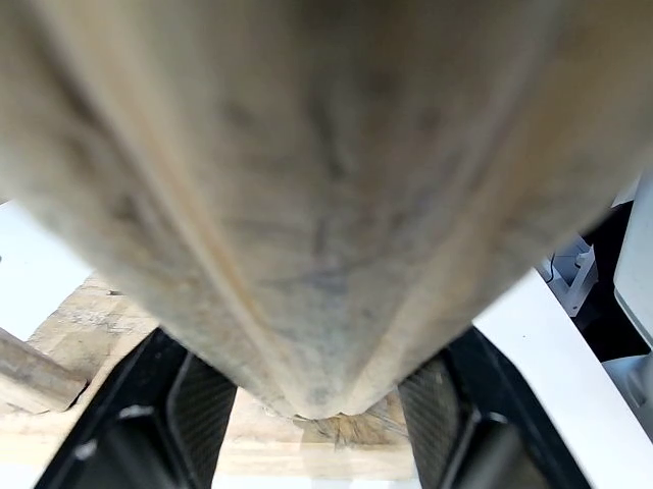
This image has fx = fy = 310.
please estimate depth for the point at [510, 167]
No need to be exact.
38mm
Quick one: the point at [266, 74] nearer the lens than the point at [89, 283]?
yes
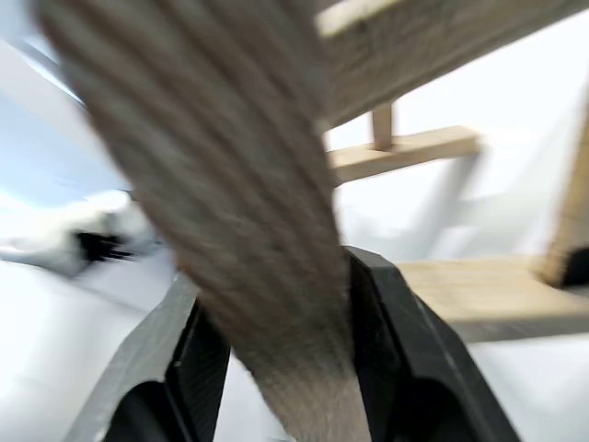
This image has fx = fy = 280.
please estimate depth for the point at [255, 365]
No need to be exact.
68mm
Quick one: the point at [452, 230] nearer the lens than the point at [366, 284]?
no
